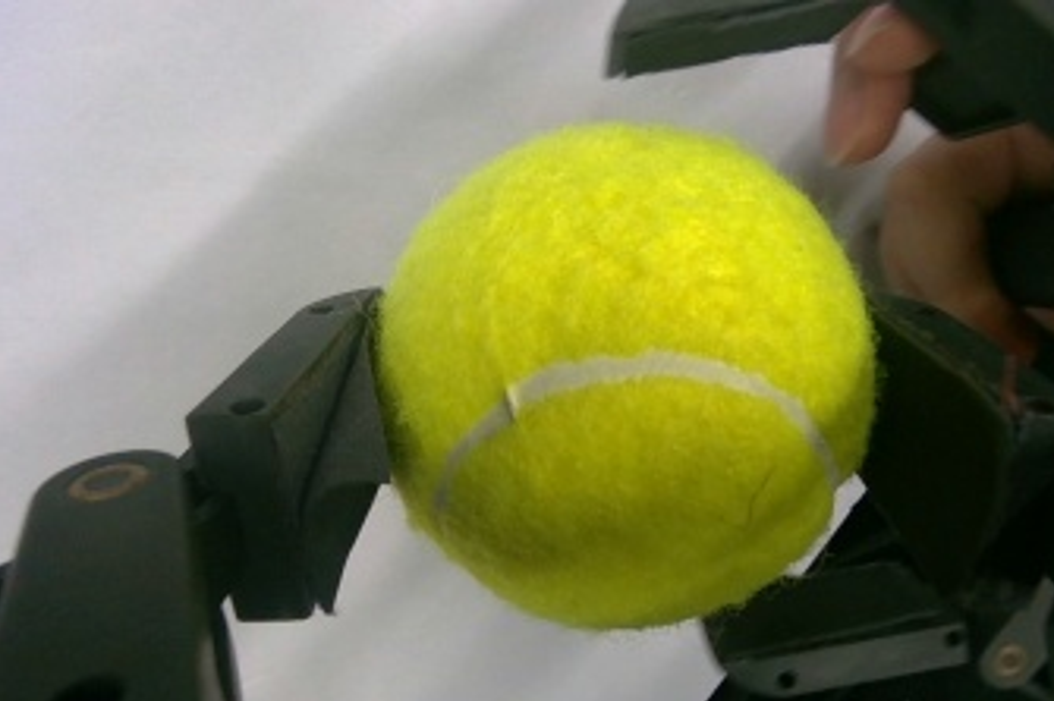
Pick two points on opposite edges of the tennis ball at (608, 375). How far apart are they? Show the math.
Real size ≈ 6.0 cm
Edge pixels: (379, 375), (873, 375)
Apparent size = 873 - 379 = 494 px
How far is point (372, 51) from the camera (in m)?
0.161
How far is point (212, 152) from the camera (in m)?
0.153
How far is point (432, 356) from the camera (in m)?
0.078
